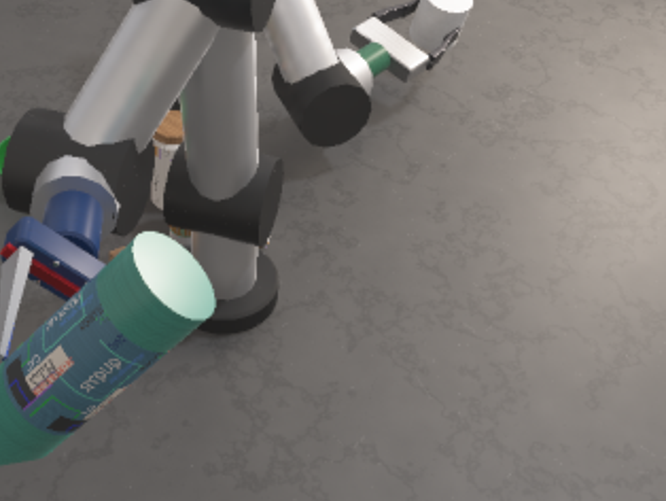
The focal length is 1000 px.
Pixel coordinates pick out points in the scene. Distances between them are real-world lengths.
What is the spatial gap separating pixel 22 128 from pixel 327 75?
0.56 metres

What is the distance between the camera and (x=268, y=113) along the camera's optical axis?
1.61m

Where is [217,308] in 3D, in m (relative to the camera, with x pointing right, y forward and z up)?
(-0.145, 1.256, -0.073)

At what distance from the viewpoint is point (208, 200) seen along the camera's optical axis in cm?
114.6

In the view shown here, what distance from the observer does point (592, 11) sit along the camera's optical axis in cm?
191.5

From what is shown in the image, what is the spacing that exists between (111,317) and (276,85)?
0.84 meters

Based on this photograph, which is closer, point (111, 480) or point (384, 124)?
point (111, 480)

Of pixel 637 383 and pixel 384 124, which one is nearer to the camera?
pixel 637 383

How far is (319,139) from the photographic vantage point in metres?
1.44

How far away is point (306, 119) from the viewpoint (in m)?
1.40

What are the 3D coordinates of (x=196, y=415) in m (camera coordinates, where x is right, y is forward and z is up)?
(-0.161, 1.183, -0.192)

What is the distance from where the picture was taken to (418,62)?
152.8 centimetres

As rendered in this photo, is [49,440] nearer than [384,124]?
Yes

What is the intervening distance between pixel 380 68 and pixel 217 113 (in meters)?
0.54

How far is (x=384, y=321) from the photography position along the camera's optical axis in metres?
1.31

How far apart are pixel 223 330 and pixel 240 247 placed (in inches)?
4.64

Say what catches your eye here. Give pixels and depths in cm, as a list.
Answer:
- bottle (77, 361): 69.4 cm
- mug (440, 13): 158.5 cm

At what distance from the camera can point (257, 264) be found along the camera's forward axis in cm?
131.8
